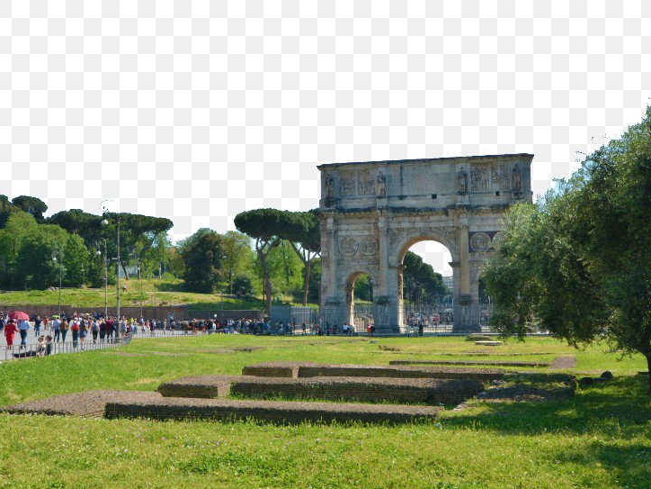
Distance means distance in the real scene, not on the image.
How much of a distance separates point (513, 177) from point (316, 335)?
1627cm

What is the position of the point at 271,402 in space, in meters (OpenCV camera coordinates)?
(-0.87, 2.53, 11.84)

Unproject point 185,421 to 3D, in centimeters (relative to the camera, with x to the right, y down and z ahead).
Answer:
(-213, 269, 1131)

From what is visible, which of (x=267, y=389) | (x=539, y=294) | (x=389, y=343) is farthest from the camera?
(x=389, y=343)

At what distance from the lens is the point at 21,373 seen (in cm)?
1760

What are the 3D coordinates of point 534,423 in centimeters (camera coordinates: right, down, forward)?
(314, 269, 1112)

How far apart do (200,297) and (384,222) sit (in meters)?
33.3

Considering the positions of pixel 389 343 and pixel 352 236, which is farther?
pixel 352 236

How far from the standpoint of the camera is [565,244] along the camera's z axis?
17040mm

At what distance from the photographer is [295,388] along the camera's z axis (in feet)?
48.6

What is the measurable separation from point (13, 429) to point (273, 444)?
359 cm

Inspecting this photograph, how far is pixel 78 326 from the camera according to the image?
35.2 metres

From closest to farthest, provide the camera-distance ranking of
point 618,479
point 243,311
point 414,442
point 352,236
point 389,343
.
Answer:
point 618,479 < point 414,442 < point 389,343 < point 352,236 < point 243,311

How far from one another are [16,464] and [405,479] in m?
4.41

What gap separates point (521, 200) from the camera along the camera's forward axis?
153 feet

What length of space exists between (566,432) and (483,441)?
1642 mm

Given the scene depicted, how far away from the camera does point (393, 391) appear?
1444 cm

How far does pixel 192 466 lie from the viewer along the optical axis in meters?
8.34

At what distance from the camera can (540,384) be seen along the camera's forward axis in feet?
52.5

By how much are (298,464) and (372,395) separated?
625 centimetres

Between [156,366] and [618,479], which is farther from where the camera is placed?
[156,366]

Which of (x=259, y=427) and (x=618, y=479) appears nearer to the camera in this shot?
(x=618, y=479)

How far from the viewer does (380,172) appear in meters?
49.6
